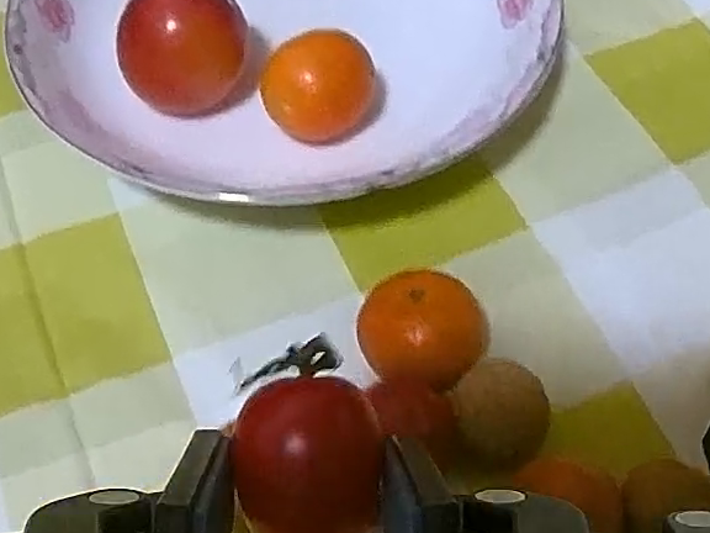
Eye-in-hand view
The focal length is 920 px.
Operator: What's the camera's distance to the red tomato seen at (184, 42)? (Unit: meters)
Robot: 0.276 m
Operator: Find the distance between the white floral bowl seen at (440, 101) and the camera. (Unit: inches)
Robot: 11.7 in
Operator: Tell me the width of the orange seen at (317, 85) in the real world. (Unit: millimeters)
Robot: 36 mm
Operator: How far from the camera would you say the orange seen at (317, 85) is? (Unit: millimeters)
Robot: 273 mm
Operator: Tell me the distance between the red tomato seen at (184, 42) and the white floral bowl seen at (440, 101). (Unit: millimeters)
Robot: 85 mm
